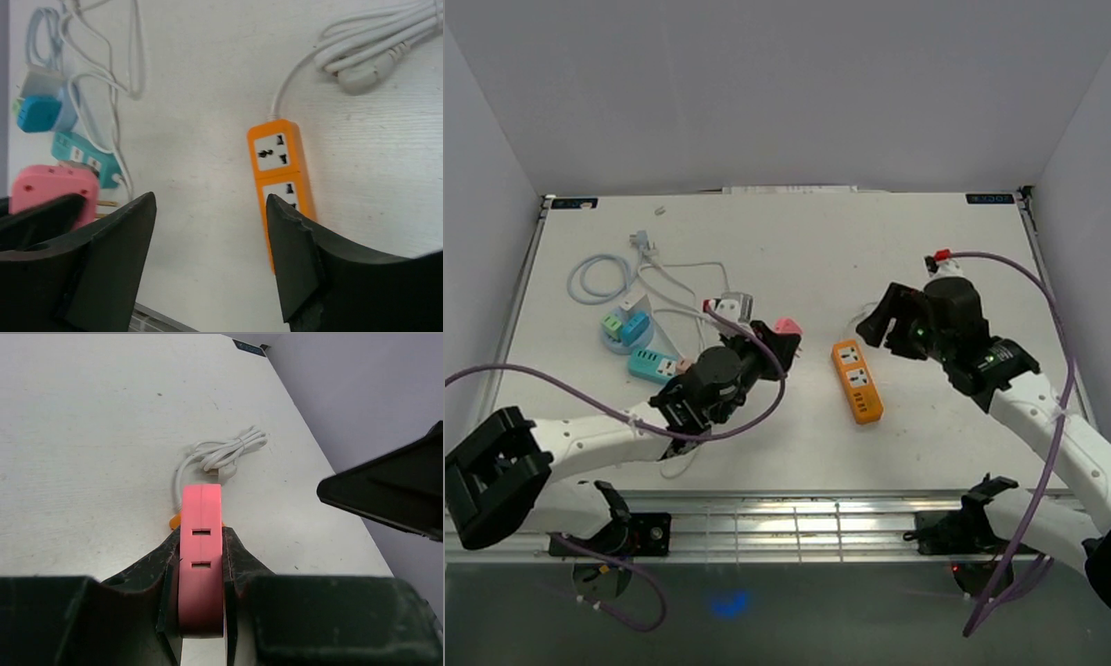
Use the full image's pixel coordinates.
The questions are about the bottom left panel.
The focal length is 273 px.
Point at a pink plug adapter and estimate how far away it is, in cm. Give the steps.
Pixel: (200, 555)
Opposite edges: (200, 484), (200, 634)
Apparent span = 634 - 484 = 150 px
Physical span: about 5.9 cm
Depth = focal length * physical span / apparent span = 273 * 5.9 / 150 = 10.7 cm
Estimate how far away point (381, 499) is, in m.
0.18
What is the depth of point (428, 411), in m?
0.52
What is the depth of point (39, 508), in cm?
26.8
